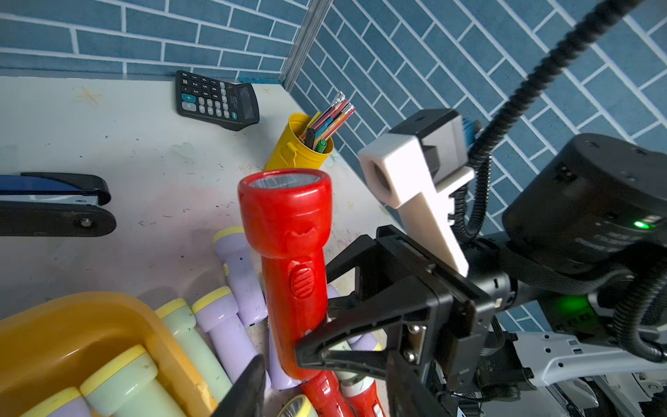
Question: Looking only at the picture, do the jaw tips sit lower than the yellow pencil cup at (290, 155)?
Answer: yes

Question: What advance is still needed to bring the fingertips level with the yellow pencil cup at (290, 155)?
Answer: 344 mm

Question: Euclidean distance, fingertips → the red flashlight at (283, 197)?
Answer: 63 mm

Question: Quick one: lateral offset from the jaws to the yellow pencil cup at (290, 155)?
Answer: 61 mm to the left

